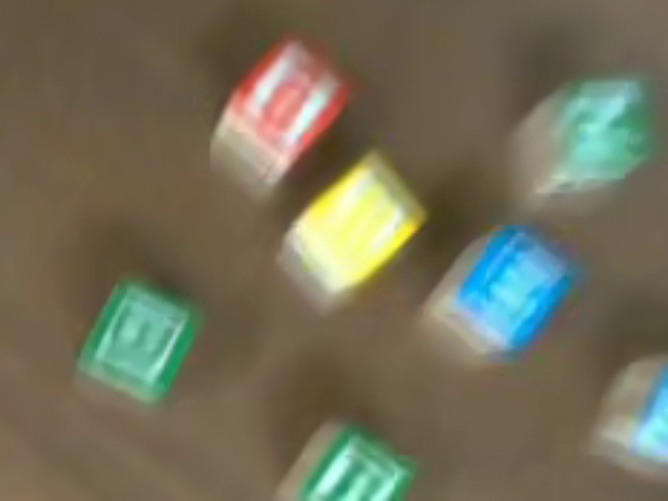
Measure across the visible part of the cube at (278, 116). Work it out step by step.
Real span ≈ 3.1 cm
Opposite edges: (242, 82), (309, 145)
Apparent span = √((309 - 242)² + (145 - 82)²) = 92 px
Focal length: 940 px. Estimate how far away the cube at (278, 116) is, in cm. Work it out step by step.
Distance = focal length · real span / apparent span = 940 · 3.1 / 92 = 31.7 cm
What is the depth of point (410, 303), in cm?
35.3
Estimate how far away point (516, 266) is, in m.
0.33
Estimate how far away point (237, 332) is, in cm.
34.5
